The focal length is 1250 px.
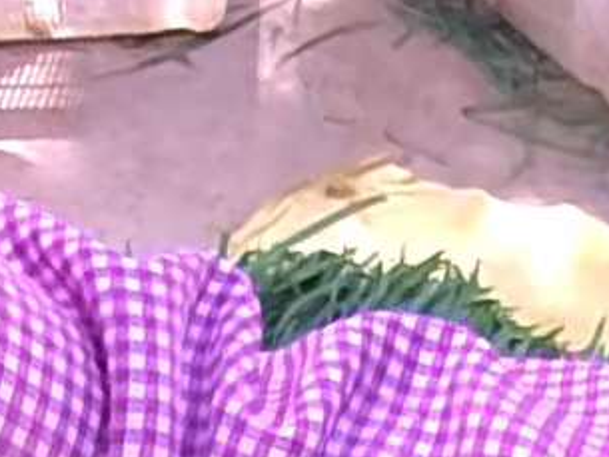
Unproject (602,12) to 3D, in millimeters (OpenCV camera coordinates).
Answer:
(332, -241, 1403)

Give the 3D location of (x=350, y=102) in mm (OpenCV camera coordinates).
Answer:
(52, -143, 1423)

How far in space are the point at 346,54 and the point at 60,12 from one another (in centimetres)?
35.5

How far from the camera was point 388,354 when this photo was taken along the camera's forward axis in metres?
0.300

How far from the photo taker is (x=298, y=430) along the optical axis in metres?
0.267

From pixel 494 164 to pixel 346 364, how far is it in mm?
1115

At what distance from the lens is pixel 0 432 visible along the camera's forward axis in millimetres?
241

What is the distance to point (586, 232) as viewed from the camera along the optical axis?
1263mm

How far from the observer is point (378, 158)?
1.359m

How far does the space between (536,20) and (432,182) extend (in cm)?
31.1

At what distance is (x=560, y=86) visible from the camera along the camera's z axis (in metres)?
1.520

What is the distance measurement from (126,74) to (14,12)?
0.156m

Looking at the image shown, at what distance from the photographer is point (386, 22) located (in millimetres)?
1600

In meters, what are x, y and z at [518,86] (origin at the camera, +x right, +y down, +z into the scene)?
(0.260, -0.173, 1.530)

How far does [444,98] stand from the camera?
1514mm

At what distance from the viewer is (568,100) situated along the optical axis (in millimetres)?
1503

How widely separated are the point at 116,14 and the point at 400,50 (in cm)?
35.8

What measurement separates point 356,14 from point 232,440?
138.0cm
